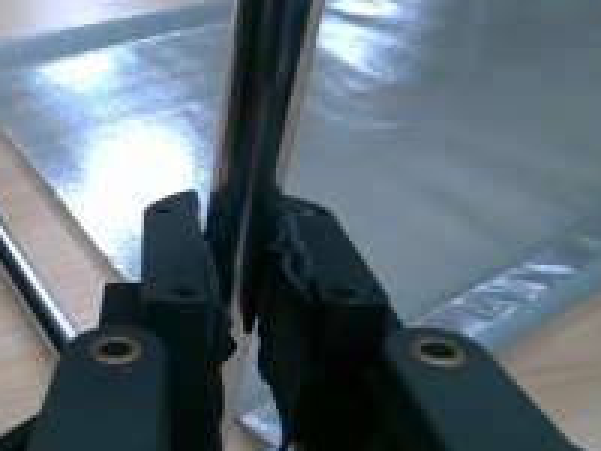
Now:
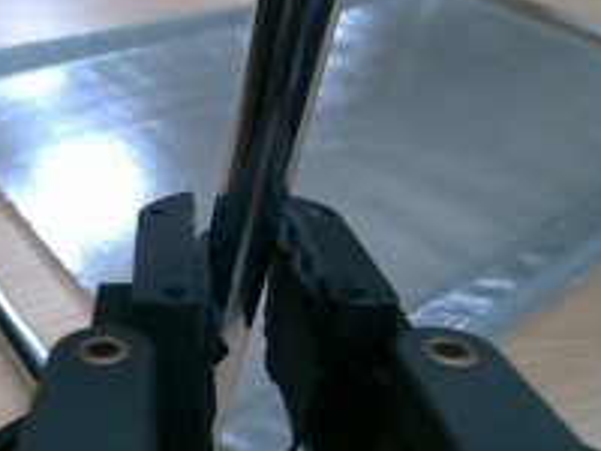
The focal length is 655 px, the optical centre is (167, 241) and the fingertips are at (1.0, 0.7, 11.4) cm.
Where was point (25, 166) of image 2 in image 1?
[64, 150]
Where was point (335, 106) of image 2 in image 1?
[382, 86]
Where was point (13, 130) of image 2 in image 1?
[53, 115]
